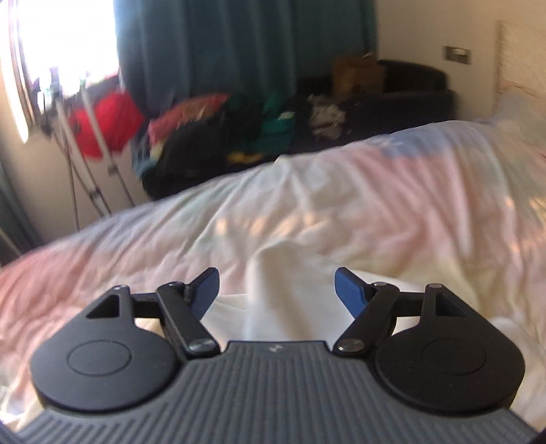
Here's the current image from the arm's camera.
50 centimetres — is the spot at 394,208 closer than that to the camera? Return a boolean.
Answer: true
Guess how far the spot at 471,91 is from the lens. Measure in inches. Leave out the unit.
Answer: 34.8
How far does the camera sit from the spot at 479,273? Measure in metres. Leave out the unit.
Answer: 0.253
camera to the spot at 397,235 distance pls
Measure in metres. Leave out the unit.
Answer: 0.328
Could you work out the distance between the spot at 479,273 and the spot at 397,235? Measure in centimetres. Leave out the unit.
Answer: 13.5
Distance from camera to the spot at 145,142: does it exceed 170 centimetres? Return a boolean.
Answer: false
